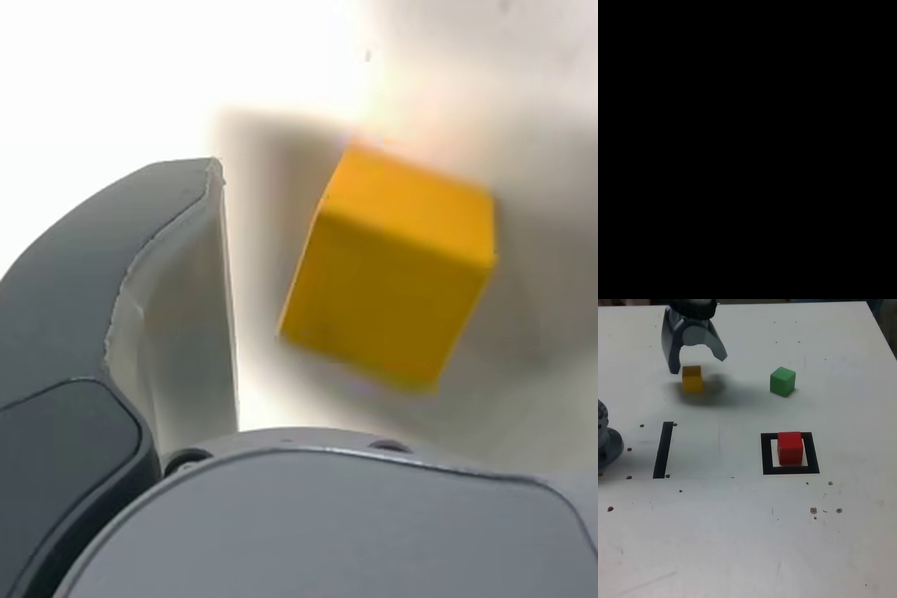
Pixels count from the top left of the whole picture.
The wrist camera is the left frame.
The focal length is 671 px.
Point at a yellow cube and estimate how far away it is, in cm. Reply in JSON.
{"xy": [388, 263], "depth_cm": 14.9}
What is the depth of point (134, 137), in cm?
20.3
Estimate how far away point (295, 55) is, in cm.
17.5
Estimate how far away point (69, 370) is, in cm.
7.6
